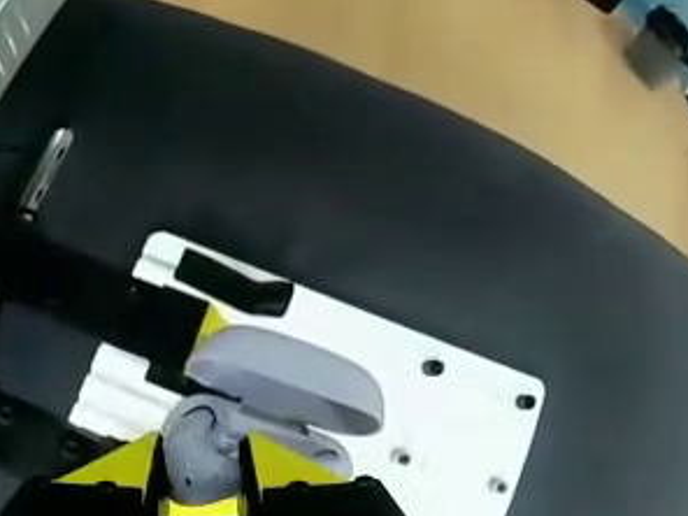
How far does the camera sit from the white board seen at 442,438, in meters? Answer: 0.31 metres
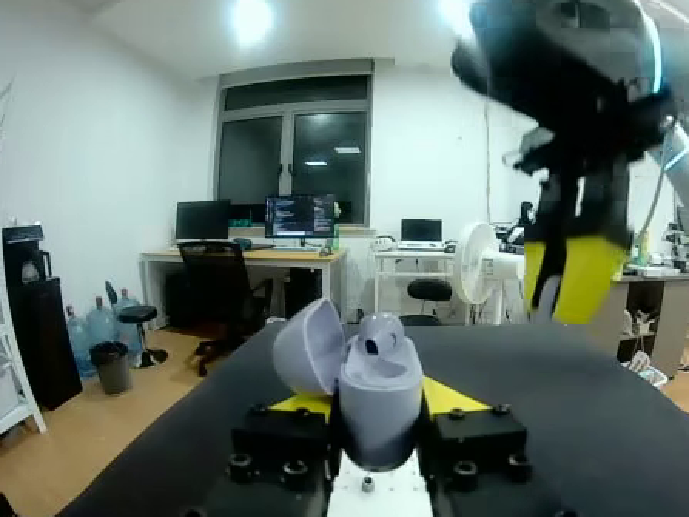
How far does the camera sit from the lavender earbud case seen at 381,389, in meters? Answer: 0.08 metres
